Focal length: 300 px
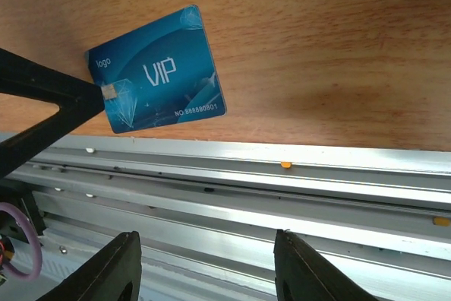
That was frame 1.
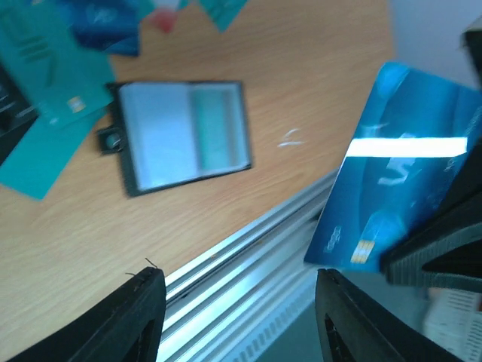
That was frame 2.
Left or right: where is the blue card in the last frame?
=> right
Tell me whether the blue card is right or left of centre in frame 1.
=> left
